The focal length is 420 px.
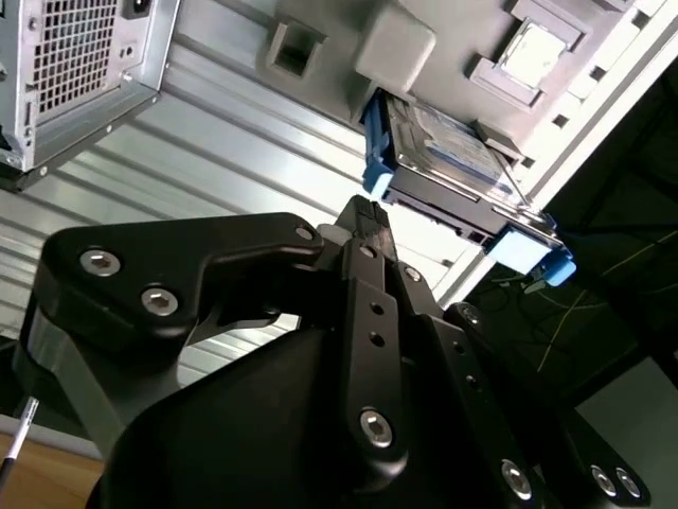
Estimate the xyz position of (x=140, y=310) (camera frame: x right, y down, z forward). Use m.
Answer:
(-0.032, 0.009, 0.068)

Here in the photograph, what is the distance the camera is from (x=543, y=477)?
0.281ft

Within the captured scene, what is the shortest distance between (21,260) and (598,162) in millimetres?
1334

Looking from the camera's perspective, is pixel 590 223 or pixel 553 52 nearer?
pixel 553 52

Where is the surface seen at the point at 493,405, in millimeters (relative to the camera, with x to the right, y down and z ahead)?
(30, 30, 81)

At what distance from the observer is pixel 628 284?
4.587 ft

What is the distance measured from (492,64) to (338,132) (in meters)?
0.12

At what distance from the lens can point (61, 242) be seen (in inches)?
2.85

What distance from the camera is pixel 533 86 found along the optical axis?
0.987ft

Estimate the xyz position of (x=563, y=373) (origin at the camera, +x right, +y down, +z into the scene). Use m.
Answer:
(0.886, 0.476, 1.633)

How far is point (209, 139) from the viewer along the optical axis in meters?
0.35

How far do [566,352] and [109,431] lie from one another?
178.8 centimetres

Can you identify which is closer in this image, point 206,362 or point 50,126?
point 50,126

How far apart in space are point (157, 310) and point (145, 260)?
0.01m

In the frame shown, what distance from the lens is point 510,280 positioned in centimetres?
141.2

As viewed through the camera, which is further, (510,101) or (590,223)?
(590,223)

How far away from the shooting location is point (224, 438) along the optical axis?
0.197 feet

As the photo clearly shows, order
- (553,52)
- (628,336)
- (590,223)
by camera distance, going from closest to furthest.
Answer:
(553,52) < (590,223) < (628,336)

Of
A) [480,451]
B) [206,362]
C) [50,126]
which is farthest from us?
[206,362]

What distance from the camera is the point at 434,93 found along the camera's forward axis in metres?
0.32

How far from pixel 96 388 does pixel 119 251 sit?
0.080ft

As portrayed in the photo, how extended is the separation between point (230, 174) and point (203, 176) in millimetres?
24

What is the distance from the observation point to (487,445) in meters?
0.07
